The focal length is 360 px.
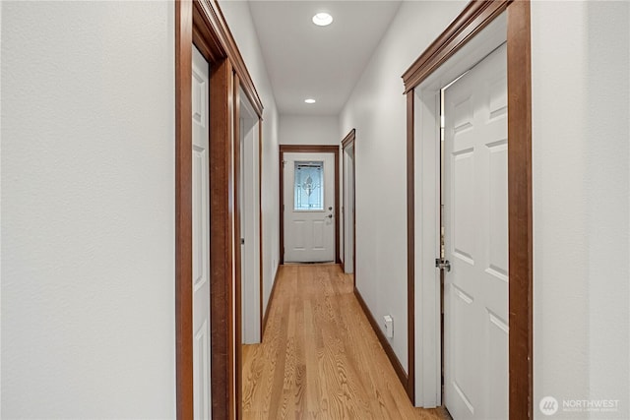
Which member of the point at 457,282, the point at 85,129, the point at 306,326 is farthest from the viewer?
the point at 306,326

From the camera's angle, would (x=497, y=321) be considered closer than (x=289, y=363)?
Yes

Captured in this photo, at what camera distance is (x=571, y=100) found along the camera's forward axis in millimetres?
937

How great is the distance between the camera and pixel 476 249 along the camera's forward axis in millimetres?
1661

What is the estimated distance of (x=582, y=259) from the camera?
35.9 inches

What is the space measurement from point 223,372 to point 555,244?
56.4 inches

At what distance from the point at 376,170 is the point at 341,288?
2.08 m

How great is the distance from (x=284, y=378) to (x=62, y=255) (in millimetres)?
2193

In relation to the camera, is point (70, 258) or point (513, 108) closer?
point (70, 258)

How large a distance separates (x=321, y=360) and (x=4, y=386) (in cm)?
248

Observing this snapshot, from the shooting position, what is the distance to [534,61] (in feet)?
3.50

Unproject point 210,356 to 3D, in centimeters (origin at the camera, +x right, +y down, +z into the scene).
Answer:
(-49, 68, 166)

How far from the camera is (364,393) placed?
223 cm

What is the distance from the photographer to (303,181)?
20.7 ft

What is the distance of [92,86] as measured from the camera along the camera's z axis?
0.58 metres

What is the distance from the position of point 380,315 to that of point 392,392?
2.66ft

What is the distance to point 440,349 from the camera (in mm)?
2072

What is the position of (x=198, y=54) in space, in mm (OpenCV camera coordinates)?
(-475, -633, 1462)

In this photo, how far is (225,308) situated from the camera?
5.47ft

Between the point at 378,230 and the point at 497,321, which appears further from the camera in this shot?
the point at 378,230

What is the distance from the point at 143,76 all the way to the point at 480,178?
4.60ft

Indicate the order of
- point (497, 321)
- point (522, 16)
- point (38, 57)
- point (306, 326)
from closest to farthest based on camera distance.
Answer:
1. point (38, 57)
2. point (522, 16)
3. point (497, 321)
4. point (306, 326)

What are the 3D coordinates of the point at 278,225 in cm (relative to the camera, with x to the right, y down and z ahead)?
(-59, 25, 571)
